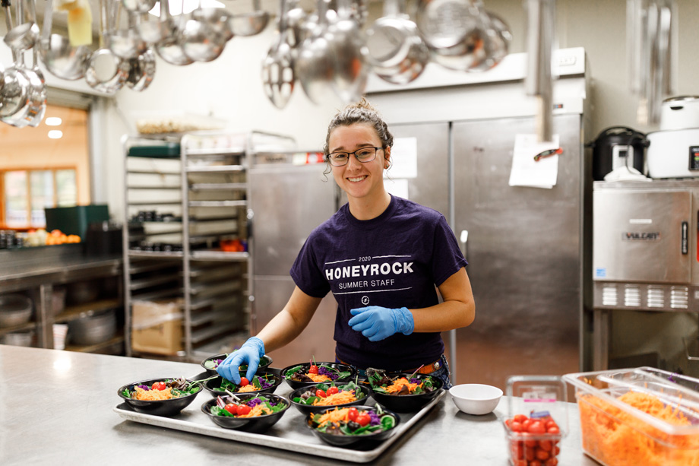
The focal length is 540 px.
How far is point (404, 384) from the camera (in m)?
1.565
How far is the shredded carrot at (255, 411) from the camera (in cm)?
139.3
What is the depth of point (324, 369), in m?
1.726
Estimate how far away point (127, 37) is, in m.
1.417
